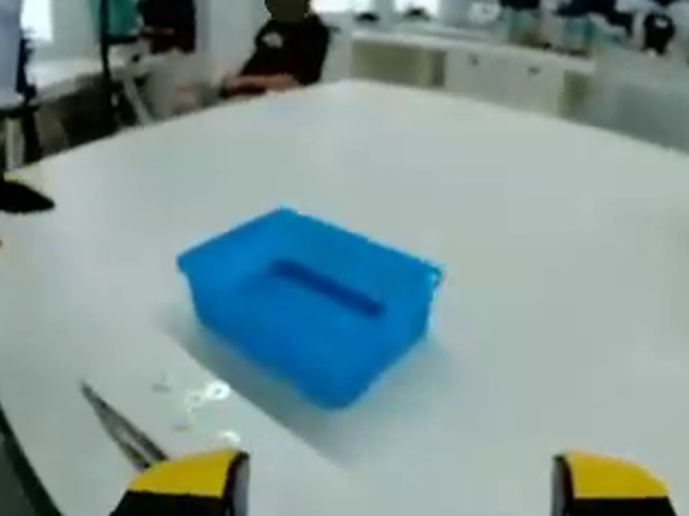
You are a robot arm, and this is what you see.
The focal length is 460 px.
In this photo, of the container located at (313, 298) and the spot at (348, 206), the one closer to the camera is the container located at (313, 298).
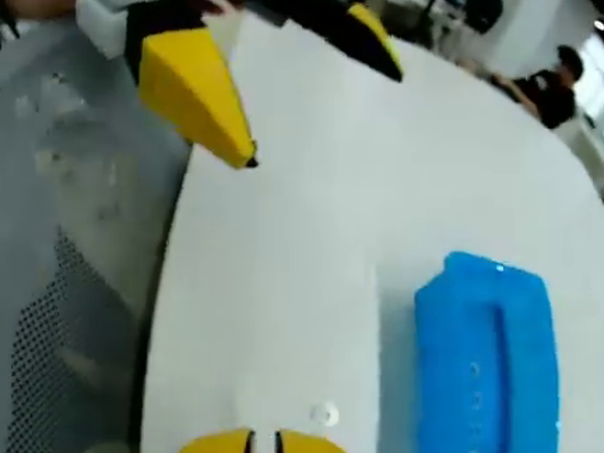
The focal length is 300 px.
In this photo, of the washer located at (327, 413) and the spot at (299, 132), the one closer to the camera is the washer located at (327, 413).
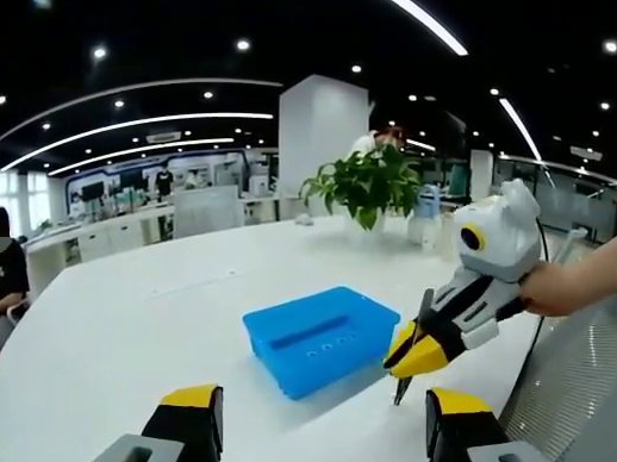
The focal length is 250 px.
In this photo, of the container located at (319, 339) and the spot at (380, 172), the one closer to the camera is the container located at (319, 339).
